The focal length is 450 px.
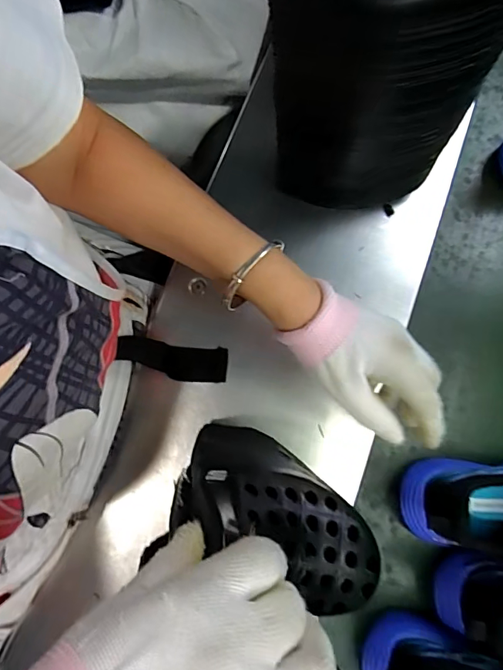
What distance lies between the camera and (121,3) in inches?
18.44

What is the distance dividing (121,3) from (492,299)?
0.522m

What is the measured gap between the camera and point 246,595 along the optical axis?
0.190m

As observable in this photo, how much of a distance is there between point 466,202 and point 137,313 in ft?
1.229

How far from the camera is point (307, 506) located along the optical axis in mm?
290

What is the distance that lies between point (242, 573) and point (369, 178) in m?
0.330

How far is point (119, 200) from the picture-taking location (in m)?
0.308

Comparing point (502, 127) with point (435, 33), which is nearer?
point (435, 33)

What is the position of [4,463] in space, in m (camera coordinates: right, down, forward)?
(-0.124, 0.062, 0.229)

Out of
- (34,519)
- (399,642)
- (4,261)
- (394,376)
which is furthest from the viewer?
(399,642)

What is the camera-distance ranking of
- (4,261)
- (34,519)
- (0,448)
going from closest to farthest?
(4,261) → (0,448) → (34,519)

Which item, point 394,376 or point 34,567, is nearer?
point 394,376

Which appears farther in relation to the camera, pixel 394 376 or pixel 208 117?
pixel 208 117

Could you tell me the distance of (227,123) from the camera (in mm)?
568

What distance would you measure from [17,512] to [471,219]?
19.34 inches

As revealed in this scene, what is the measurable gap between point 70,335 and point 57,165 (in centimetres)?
12.5

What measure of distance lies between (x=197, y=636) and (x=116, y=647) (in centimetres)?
2.8

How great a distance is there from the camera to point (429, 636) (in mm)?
393

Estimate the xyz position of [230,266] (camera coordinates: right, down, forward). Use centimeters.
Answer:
(-1.6, -5.0, 30.9)

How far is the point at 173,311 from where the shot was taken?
527mm

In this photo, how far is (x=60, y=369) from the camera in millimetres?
237

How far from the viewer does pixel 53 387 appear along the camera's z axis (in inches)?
9.32

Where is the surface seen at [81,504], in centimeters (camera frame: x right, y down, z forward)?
(-13.5, 13.1, 36.4)
